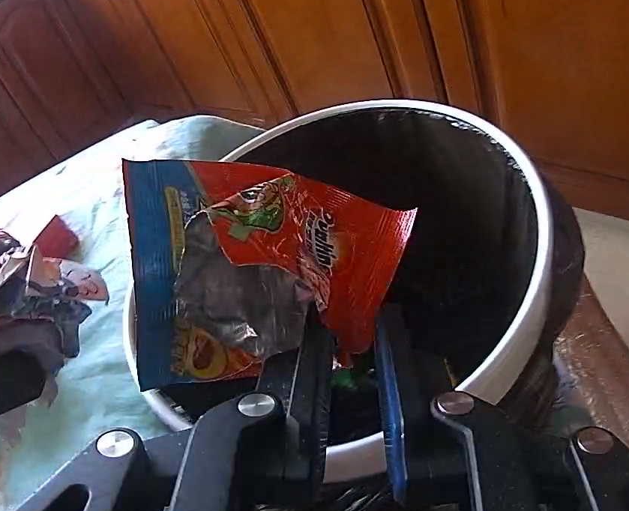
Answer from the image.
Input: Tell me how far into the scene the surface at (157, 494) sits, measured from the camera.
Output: 7.1 centimetres.
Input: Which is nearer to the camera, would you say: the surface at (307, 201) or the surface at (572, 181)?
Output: The surface at (307, 201).
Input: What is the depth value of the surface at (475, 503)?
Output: 5.9 centimetres.
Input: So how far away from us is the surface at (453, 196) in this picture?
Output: 24.9 centimetres.
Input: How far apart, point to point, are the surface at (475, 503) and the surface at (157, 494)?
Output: 5.3 centimetres.
